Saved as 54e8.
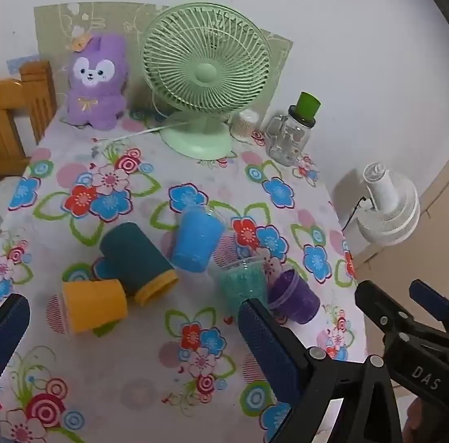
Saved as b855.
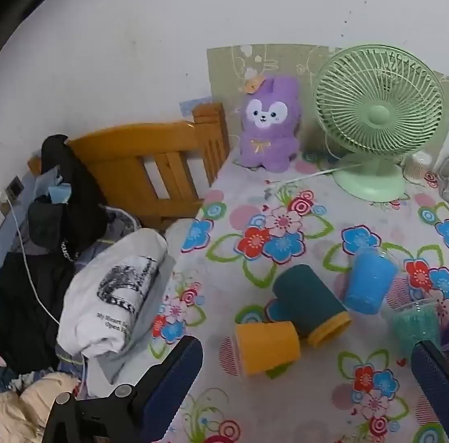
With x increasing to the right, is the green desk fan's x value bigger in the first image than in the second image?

no

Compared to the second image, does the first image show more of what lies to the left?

no

